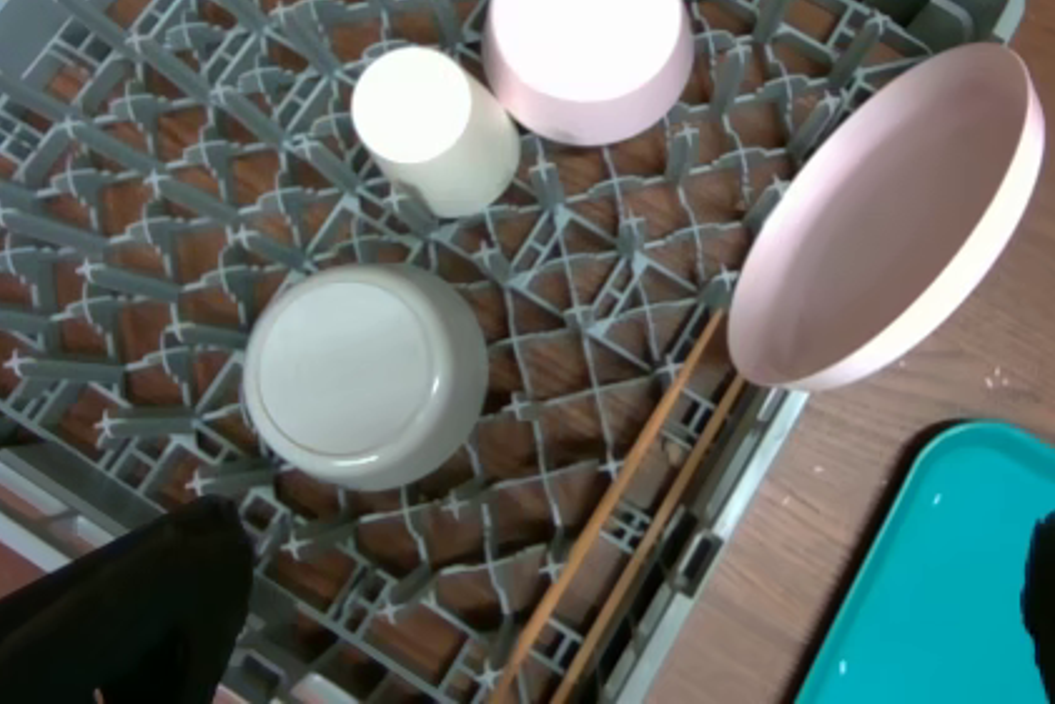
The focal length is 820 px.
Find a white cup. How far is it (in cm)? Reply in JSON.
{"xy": [364, 357], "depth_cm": 37.7}
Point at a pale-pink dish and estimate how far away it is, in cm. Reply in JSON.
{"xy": [893, 224], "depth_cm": 38.8}
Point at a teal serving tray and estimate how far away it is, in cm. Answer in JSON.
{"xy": [925, 640], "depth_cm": 45.3}
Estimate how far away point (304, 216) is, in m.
0.47
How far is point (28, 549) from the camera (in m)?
0.35
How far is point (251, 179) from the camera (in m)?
0.48
